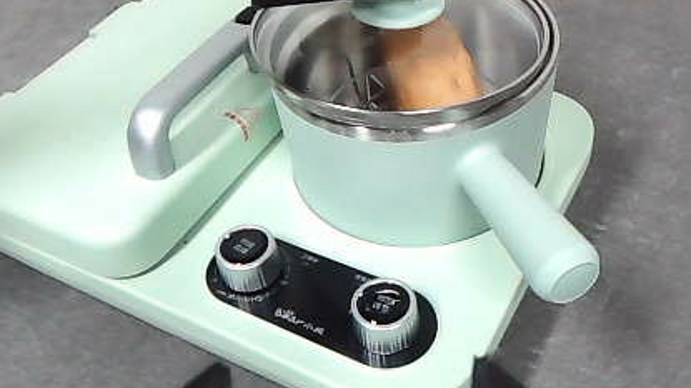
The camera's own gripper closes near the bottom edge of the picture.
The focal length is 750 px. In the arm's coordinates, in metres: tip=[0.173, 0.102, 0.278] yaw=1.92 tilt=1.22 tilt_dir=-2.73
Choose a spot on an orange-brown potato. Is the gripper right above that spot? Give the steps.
Orange-brown potato: pixel (425, 65)
Going straight down, the gripper lands: below the image
Offset right in the image ≈ 0.025 m
Offset up in the image ≈ 0.272 m
Image right, in the arm's axes = (cos(yaw), sin(yaw)) = (cos(1.92), sin(1.92)) = (-0.342, 0.940)
Image up, in the arm's axes = (-sin(yaw), cos(yaw)) = (-0.940, -0.342)
Move = offset right · image right + offset up · image up = 0.025 · (-0.342, 0.940) + 0.272 · (-0.940, -0.342) = (-0.264, -0.070) m
New position = tip + move = (0.173, 0.102) + (-0.264, -0.070) = (-0.091, 0.032) m
Length of the move = √((-0.264)² + (-0.070)²) = 0.273 m
Lined up (within 0.02 m)? 0.273 ≥ 0.02, so no
